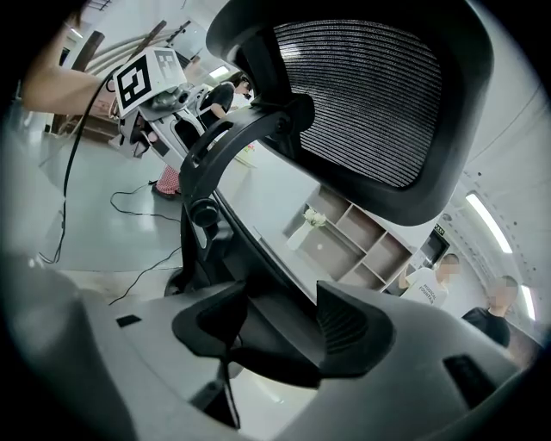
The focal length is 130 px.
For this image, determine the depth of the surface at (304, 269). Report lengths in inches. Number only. 33.3
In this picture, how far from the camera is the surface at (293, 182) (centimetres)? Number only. 118.3
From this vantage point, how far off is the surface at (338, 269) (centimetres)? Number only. 97.6
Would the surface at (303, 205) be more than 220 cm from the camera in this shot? No.
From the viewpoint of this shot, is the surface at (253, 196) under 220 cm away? Yes.
